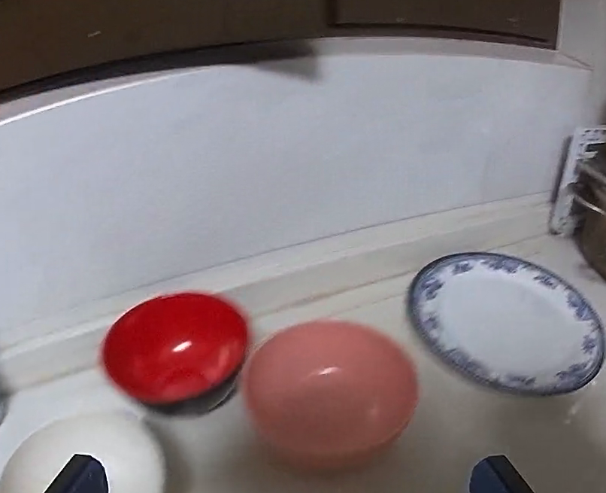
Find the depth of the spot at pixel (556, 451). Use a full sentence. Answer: The spot at pixel (556, 451) appears at a camera distance of 30.9 cm.
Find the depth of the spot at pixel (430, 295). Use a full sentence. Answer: The spot at pixel (430, 295) appears at a camera distance of 46.6 cm.
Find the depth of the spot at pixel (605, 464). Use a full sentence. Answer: The spot at pixel (605, 464) appears at a camera distance of 29.2 cm.
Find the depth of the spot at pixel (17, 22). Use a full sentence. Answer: The spot at pixel (17, 22) appears at a camera distance of 27.9 cm.
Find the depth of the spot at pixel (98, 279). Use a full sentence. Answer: The spot at pixel (98, 279) appears at a camera distance of 38.2 cm.
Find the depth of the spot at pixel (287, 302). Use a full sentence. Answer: The spot at pixel (287, 302) appears at a camera distance of 46.3 cm.
